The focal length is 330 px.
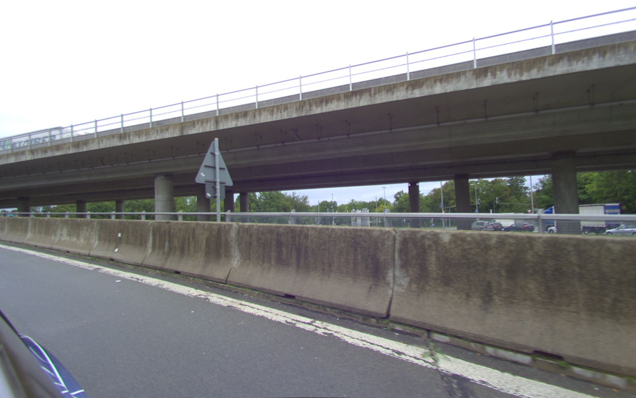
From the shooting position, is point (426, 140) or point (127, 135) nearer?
point (426, 140)

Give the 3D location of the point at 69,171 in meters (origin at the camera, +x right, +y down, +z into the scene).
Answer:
(-19.12, -2.02, 25.96)

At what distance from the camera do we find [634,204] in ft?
177

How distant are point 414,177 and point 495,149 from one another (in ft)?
32.5

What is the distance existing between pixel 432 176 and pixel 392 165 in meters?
8.19

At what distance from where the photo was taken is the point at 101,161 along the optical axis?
22.7 meters

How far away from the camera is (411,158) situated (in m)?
23.0

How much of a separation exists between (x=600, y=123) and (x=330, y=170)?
15.9 metres

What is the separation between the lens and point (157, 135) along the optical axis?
57.8 ft

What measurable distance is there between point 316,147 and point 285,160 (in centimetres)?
211

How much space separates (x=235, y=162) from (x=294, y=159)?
3967mm

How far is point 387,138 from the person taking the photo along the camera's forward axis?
16176 mm

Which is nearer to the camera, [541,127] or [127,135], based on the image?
[541,127]

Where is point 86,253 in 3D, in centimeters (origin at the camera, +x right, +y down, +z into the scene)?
(-631, 151, 923)

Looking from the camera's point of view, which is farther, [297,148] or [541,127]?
[297,148]

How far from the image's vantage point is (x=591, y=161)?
25.1m

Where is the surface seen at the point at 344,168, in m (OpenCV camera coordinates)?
(2.34, -2.14, 24.90)

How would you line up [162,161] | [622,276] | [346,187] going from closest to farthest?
[622,276] < [162,161] < [346,187]

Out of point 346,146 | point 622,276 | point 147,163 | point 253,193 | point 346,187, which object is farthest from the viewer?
point 253,193

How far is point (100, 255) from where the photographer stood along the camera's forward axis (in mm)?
8722

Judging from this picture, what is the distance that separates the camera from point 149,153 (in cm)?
2056

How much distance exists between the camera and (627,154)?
22868mm

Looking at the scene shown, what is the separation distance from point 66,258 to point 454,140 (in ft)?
50.7
